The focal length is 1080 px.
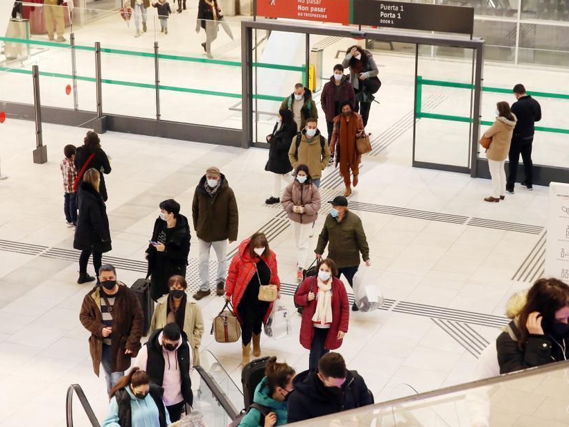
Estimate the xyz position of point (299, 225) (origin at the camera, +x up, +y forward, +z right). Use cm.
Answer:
(-13, 1197, 17)

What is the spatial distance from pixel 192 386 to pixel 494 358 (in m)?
3.80

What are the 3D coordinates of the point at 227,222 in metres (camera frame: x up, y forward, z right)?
(-0.09, 11.36, -0.59)

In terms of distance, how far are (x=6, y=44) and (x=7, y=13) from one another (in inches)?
91.3

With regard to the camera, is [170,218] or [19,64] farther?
[19,64]

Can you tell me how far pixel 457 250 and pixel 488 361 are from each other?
7.23 m

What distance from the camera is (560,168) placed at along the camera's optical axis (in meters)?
15.2

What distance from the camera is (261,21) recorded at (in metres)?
16.5

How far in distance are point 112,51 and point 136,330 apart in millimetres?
9279

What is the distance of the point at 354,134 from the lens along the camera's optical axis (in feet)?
46.5

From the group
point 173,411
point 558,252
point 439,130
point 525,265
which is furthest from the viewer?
point 439,130

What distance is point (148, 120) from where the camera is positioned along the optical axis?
17.7 metres

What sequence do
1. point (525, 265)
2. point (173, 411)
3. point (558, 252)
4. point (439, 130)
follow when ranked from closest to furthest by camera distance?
point (173, 411), point (558, 252), point (525, 265), point (439, 130)

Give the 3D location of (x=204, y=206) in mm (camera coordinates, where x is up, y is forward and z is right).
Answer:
(69, 11287, -828)

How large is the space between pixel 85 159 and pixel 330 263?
459 cm

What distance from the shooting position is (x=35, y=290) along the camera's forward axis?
39.3ft

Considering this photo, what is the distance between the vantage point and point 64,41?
17731mm

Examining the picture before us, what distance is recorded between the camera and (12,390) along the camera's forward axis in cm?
995

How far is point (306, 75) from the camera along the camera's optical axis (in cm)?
1657

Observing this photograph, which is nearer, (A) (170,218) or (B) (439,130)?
(A) (170,218)

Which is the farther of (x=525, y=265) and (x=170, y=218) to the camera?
(x=525, y=265)

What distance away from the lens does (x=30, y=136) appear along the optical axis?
16483 millimetres

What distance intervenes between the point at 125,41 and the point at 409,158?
16.4ft
